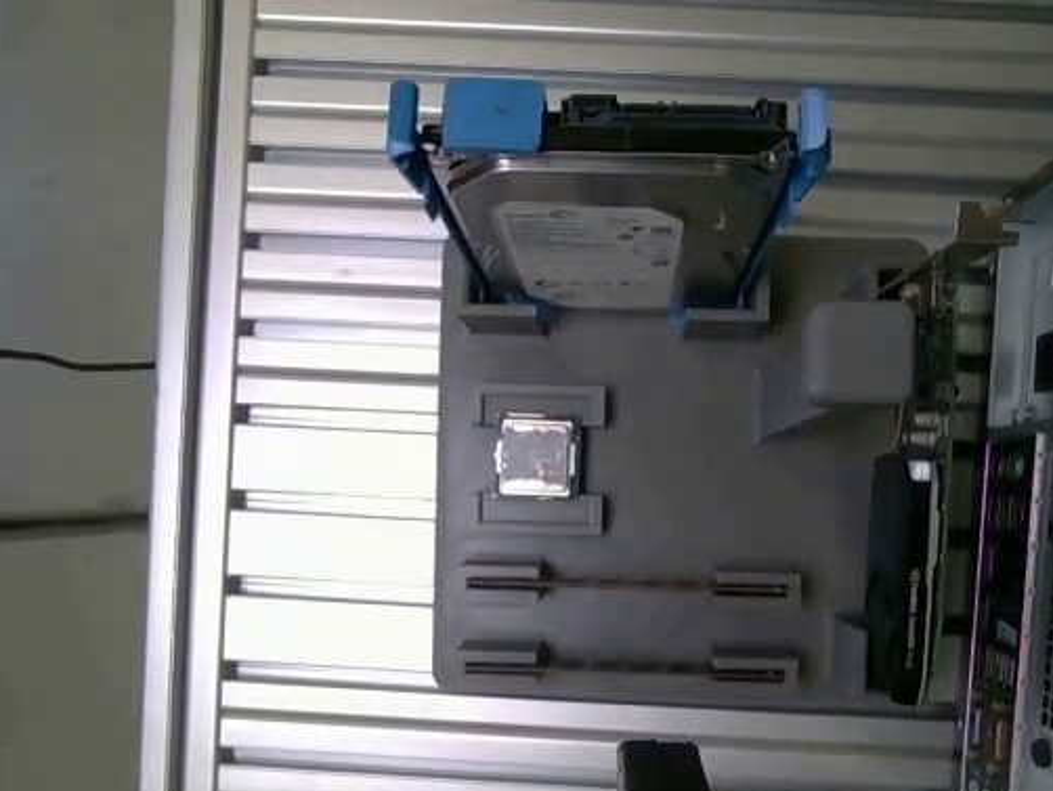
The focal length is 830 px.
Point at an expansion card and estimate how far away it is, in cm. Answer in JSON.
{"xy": [907, 609], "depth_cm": 29.7}
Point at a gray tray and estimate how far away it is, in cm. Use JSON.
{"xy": [663, 418], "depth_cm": 36.6}
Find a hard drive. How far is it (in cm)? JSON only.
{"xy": [613, 212], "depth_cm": 25.3}
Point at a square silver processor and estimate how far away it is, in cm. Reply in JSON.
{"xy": [535, 456], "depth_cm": 35.6}
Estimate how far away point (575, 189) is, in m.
0.236
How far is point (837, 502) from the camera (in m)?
0.365
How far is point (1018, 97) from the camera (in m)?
0.369
